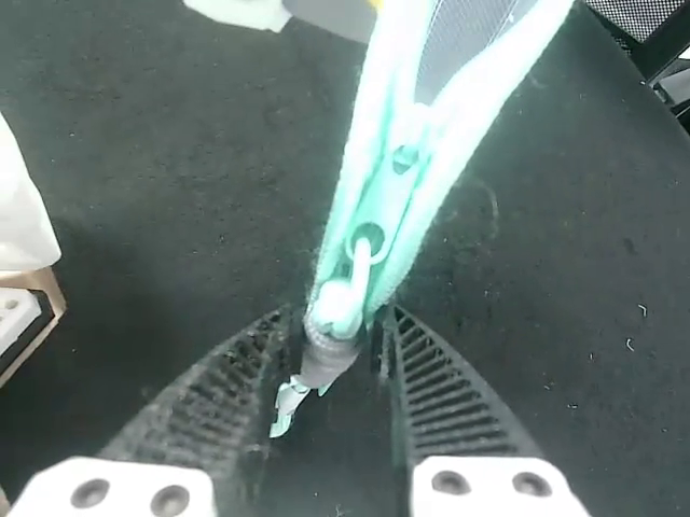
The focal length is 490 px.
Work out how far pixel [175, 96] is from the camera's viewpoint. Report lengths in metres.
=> 0.313
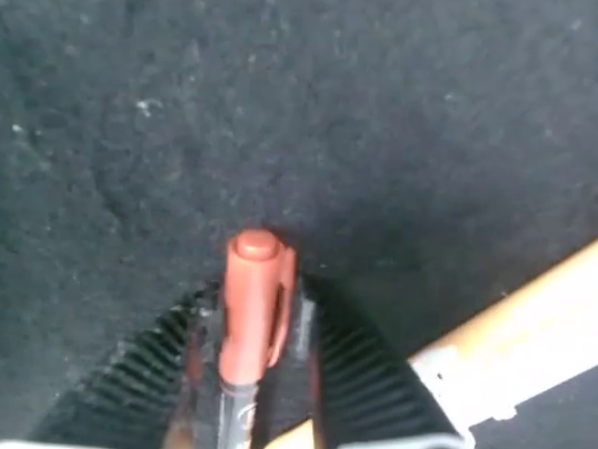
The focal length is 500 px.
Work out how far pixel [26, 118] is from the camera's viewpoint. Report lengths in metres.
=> 0.096
